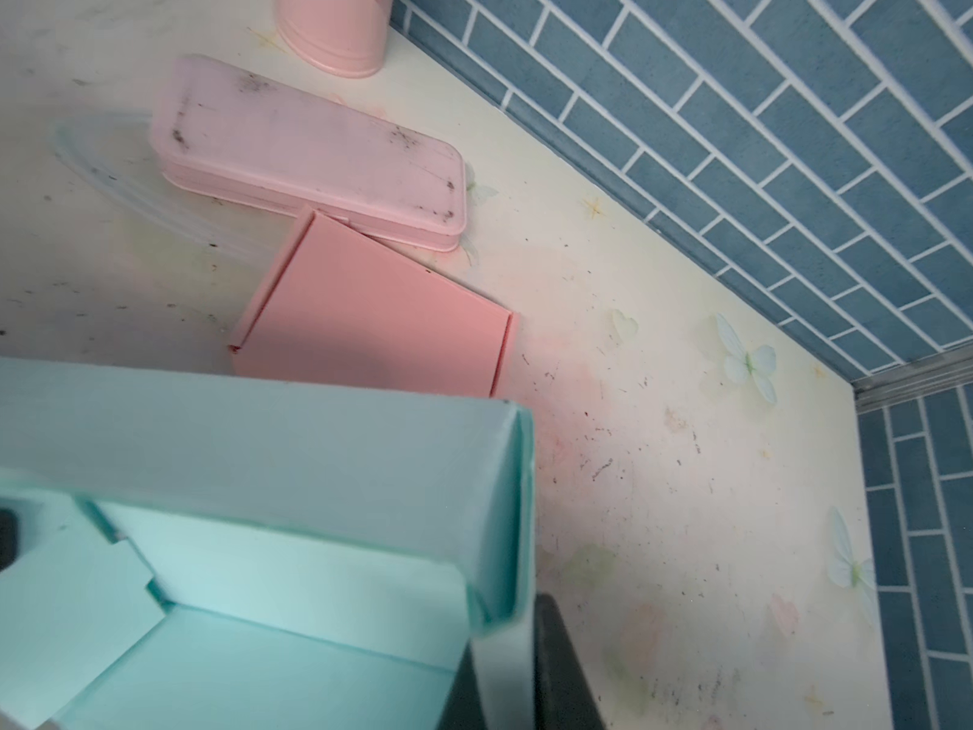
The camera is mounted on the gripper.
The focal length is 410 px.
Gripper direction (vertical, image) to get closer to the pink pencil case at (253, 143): up.
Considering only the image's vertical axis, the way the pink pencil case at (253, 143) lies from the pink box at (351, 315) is up.
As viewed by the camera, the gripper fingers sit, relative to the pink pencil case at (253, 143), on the right.
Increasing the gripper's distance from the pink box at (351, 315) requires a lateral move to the right.
